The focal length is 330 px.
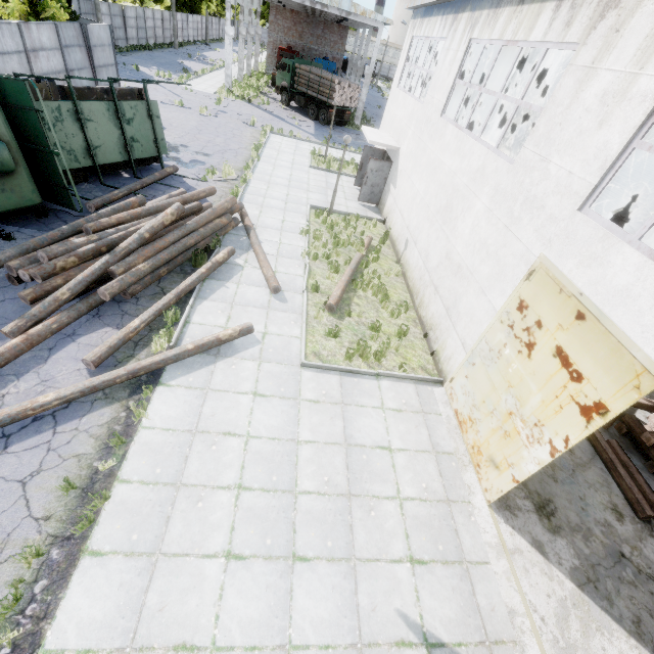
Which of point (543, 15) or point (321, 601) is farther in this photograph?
point (543, 15)

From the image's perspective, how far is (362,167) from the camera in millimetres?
18312

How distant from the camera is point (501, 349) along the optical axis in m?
6.63

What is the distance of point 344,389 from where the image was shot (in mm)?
7863

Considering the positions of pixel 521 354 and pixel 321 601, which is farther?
pixel 521 354

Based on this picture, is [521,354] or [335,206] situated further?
[335,206]

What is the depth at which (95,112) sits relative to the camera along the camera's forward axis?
1180cm

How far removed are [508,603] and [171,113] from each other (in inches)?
1119

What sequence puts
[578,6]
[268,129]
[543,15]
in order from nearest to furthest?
[578,6] < [543,15] < [268,129]

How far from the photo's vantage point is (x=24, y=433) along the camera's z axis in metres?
5.62

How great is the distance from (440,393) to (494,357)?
2000 mm

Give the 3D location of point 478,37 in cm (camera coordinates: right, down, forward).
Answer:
(439, -838, 946)

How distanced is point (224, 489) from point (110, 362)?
3.78m

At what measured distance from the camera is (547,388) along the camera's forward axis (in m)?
5.43

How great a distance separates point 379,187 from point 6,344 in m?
15.7

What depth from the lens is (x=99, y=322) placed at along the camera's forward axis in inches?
305

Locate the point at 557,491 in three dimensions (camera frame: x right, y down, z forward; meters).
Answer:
(4.92, 3.50, 6.98)

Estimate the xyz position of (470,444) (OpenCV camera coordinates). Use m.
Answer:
(3.14, 2.56, 7.14)

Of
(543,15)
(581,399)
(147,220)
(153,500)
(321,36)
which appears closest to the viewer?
(581,399)

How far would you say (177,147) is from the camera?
17484 mm

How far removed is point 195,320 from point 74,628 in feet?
19.4

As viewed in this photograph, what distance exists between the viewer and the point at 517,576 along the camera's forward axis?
556 cm

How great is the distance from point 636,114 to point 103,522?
9843mm
